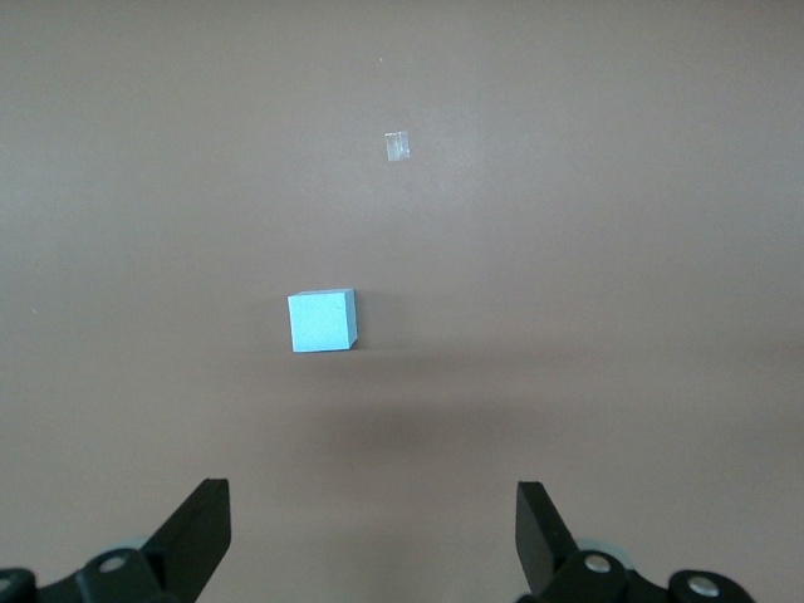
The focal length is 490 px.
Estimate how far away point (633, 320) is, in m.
0.56
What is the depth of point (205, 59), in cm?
53.7
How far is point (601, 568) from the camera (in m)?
0.10
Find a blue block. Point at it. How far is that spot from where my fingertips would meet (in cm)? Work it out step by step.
Where the fingertips would meet: pixel (375, 491), depth ≈ 16.4 cm
Blue block: pixel (323, 320), depth ≈ 51.5 cm
Ahead = object depth - fingertip depth = 51.5 - 16.4 = 35.1 cm
Right of the fingertips ≈ -7.7 cm
Down from the fingertips ≈ -4.7 cm
Distance = √(ahead² + right² + down²) = √(35.1² + (-7.7)² + (-4.7)²) = 36.2 cm
